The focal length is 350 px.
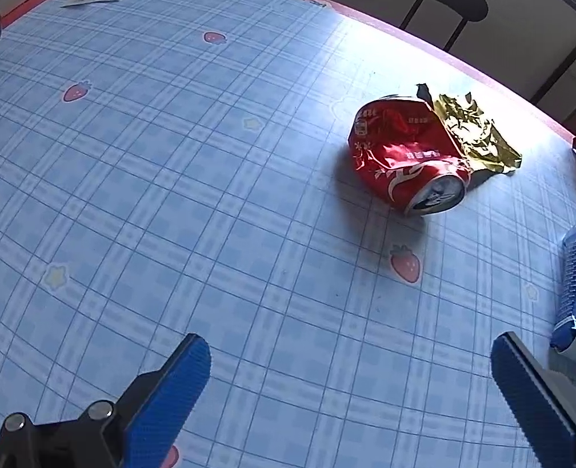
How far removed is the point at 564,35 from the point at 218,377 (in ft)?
5.127

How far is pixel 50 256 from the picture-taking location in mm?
194

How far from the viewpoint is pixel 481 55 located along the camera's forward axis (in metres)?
1.111

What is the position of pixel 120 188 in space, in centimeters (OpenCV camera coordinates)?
(-12.0, -3.2, 23.0)

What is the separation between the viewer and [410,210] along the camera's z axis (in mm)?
259

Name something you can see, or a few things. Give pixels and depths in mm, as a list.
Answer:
- black stool (452, 0): 826 mm
- gold foil wrapper (478, 131): 348 mm
- crushed red can (409, 154): 273 mm
- round table (152, 171): 243 mm

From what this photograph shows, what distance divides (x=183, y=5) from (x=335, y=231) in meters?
0.366

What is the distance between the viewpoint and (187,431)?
16.5 cm

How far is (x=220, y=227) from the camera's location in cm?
23.2

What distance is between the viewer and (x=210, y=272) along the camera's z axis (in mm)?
215

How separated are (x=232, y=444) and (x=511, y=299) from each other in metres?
0.246

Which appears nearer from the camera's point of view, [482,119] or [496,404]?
[496,404]

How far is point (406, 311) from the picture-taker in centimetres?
22.8

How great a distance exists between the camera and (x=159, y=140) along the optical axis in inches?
10.14

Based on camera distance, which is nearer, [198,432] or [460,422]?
[198,432]

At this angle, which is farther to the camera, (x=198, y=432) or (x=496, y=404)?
(x=496, y=404)

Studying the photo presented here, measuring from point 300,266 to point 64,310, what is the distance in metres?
0.158

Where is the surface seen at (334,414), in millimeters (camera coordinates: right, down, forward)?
(24, 105, 185)
